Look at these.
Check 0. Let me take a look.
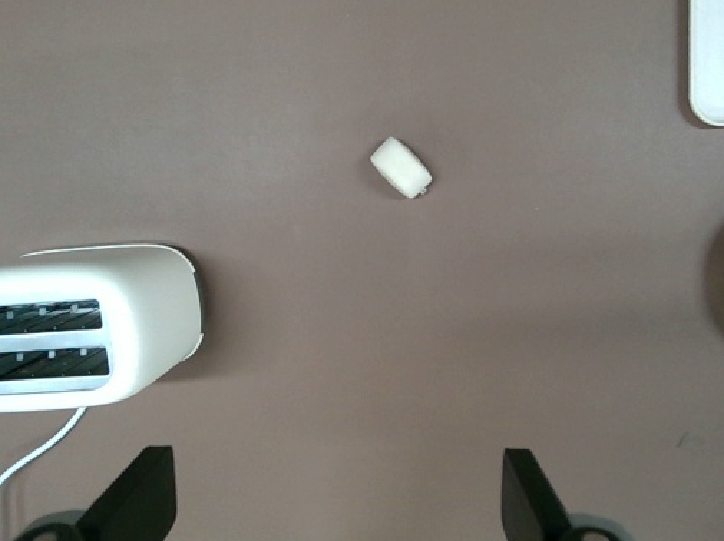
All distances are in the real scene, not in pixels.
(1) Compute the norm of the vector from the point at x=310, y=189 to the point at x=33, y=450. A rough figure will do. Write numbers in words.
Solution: Forty-six centimetres
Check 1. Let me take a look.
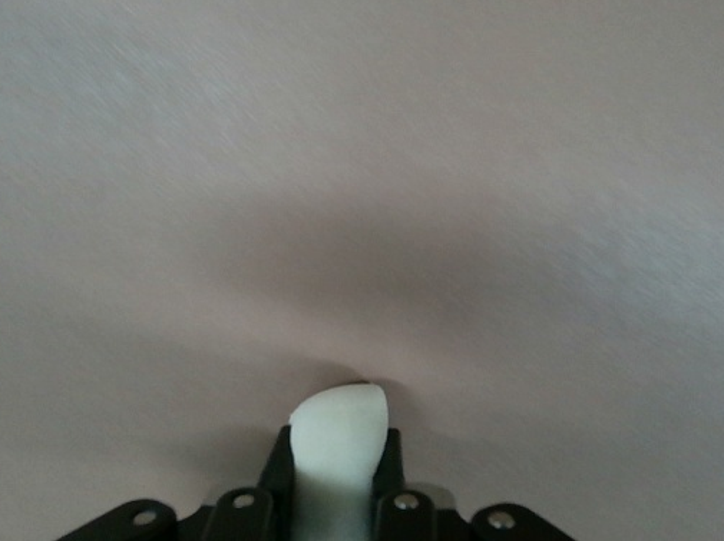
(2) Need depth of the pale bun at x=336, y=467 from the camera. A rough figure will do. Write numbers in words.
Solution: Thirteen centimetres
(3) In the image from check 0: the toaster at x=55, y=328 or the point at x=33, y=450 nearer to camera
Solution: The toaster at x=55, y=328
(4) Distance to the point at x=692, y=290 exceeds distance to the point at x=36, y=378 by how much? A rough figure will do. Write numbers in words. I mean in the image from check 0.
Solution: Nine centimetres
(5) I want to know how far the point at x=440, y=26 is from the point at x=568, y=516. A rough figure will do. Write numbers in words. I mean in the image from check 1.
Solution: Fifteen centimetres
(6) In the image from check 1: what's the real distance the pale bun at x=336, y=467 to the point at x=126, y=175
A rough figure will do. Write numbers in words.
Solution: Ten centimetres
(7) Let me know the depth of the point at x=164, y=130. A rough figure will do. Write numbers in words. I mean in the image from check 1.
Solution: Fifteen centimetres
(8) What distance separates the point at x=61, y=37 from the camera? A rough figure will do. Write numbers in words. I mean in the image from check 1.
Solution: Fifteen centimetres
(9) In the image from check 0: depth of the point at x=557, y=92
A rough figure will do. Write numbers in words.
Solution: Fifty-eight centimetres
